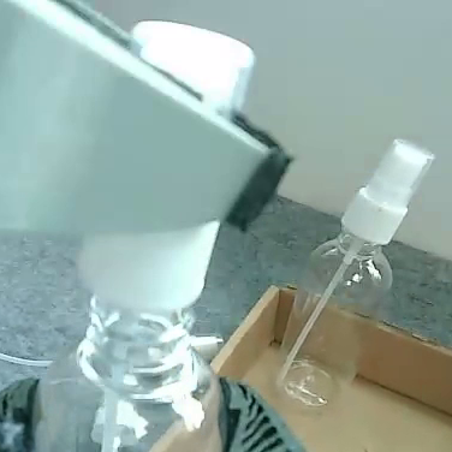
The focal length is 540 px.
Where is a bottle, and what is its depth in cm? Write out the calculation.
Location: (345, 283)
Edge pixels: (311, 255), (389, 286)
Size in the image = sqrt((389 - 311)^2 + (286 - 255)^2) = 84 px
Actual size: about 3.9 cm
Distance = focal length * actual size / size in the image = 540 * 3.9 / 84 = 25.1 cm
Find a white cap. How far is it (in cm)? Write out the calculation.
Location: (378, 209)
Edge pixels: (371, 181), (408, 203)
Size in the image = sqrt((408 - 371)^2 + (203 - 181)^2) = 43 px
Actual size: about 1.8 cm
Distance = focal length * actual size / size in the image = 540 * 1.8 / 43 = 22.6 cm
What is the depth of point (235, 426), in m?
0.104
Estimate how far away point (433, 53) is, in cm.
38.1
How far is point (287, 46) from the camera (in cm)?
44.2
